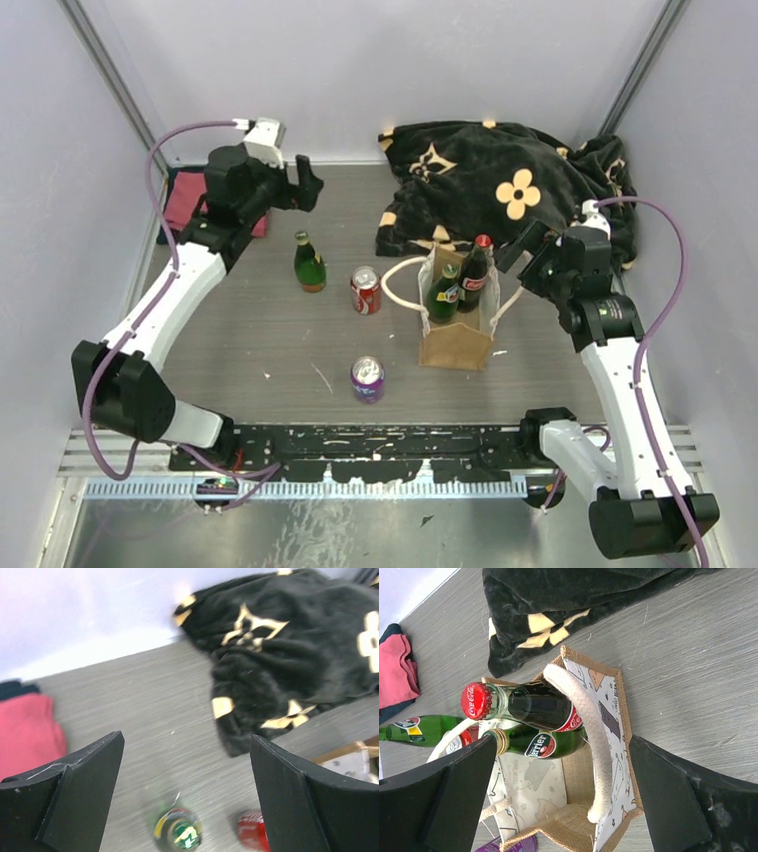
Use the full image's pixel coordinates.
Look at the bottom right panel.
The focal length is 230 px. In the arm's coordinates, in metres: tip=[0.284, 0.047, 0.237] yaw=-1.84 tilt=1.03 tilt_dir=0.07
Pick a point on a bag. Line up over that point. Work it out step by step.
Bag: pixel (611, 704)
Going straight down, the gripper lands at: (639, 733)
Error right in the picture ≈ -0.025 m
Error up in the picture ≈ 0.041 m
Picture right, in the arm's axes = (cos(yaw), sin(yaw)) = (cos(-1.84), sin(-1.84)) = (-0.266, -0.964)
Picture up, in the arm's axes = (-sin(yaw), cos(yaw)) = (0.964, -0.266)
Move = error right × picture right + error up × picture up = -0.025 × (-0.266, -0.964) + 0.041 × (0.964, -0.266) = (0.046, 0.013) m
New position = tip + move = (0.284, 0.047) + (0.046, 0.013) = (0.330, 0.060) m
Length of the move = √(0.046² + 0.013²) = 0.048 m
Lined up before the move (within 0.02 m)? 0.048 ≥ 0.02, so no
